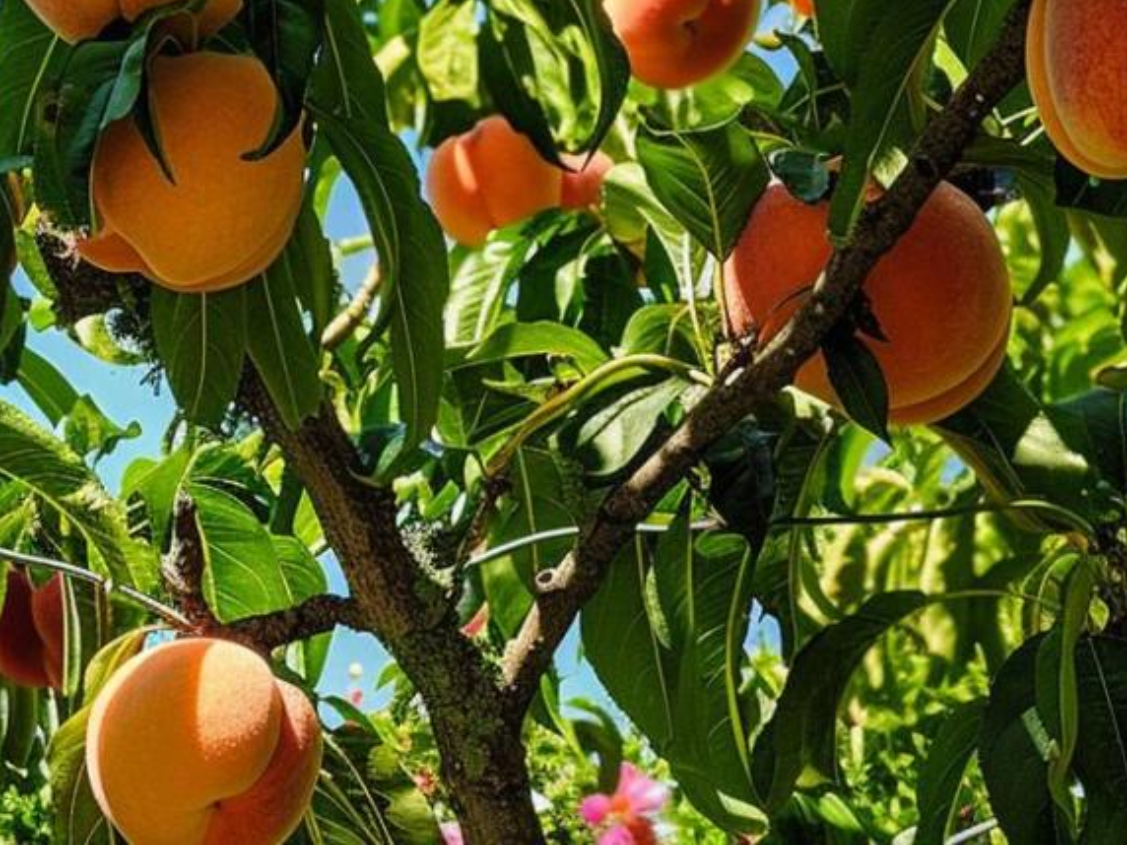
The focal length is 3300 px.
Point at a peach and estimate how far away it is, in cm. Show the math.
Location: (901, 292)
Endpoints: (729, 253), (1005, 333)
Size in the image = sqrt((1005 - 729)^2 + (333 - 253)^2) = 287 px
Real size ≈ 8.4 cm
Depth = focal length * real size / size in the image = 3300 * 8.4 / 287 = 96.6 cm
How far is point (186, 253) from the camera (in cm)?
86.4
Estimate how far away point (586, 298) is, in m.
1.298
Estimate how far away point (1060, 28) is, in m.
0.855
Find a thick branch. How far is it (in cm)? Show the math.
Location: (763, 361)
Endpoints: (509, 688), (1025, 0)
Size in the image = sqrt((1025 - 509)^2 + (688 - 0)^2) = 860 px
Real size ≈ 24.2 cm
Depth = focal length * real size / size in the image = 3300 * 24.2 / 860 = 92.9 cm
